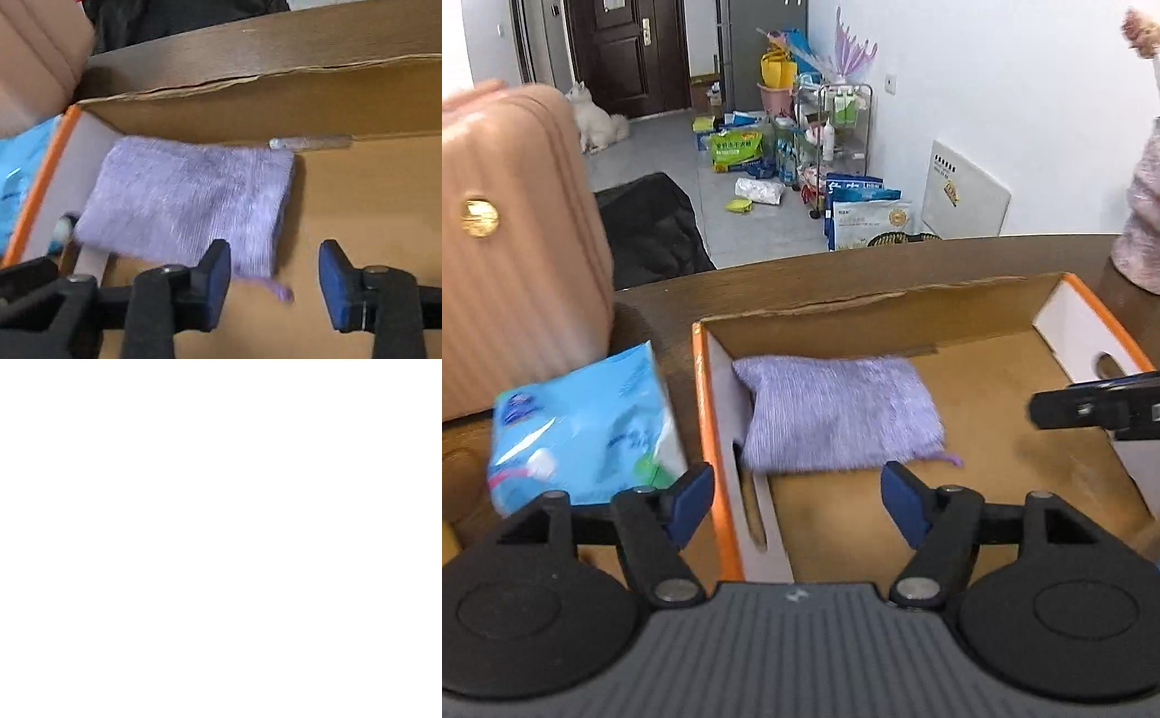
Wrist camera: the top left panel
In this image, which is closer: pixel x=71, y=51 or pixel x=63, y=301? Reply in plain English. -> Looking at pixel x=71, y=51 and pixel x=63, y=301, the camera sits closer to pixel x=63, y=301.
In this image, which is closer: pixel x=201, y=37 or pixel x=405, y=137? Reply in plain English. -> Looking at pixel x=201, y=37 and pixel x=405, y=137, the camera sits closer to pixel x=405, y=137.
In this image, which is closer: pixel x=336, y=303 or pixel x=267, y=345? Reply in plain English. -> Looking at pixel x=336, y=303 and pixel x=267, y=345, the camera sits closer to pixel x=336, y=303.
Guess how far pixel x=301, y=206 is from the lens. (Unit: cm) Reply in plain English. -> The depth of pixel x=301, y=206 is 26.4 centimetres.
